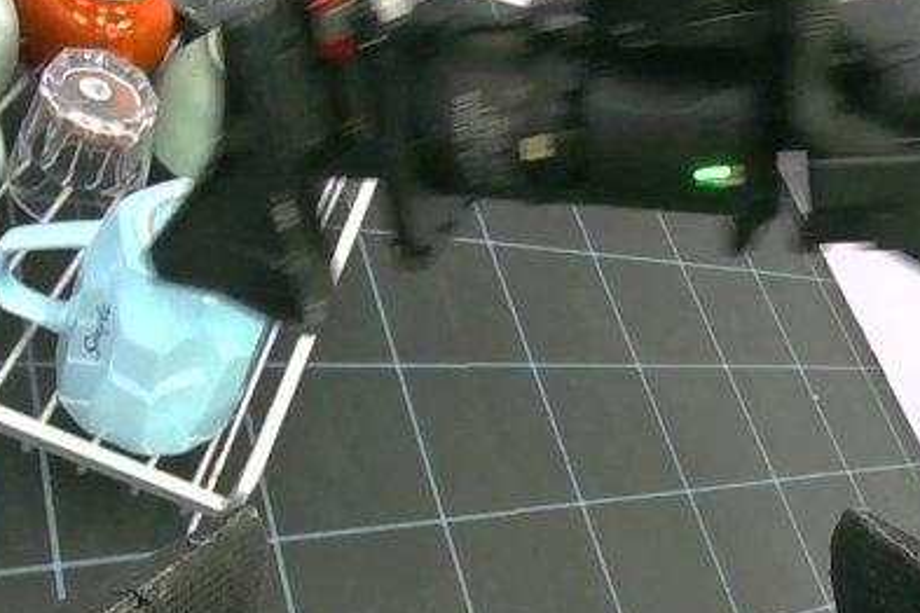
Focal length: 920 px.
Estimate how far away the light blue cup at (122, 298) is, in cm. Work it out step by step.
Real span ~ 10.6 cm
Edge pixels: (79, 221), (203, 441)
Span in pixels = sqrt((203 - 79)**2 + (441 - 221)**2) = 253 px
Depth = focal length * real span / span in pixels = 920 * 10.6 / 253 = 38.5 cm
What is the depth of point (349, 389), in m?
0.558
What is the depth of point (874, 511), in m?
0.809
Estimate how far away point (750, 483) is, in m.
0.731
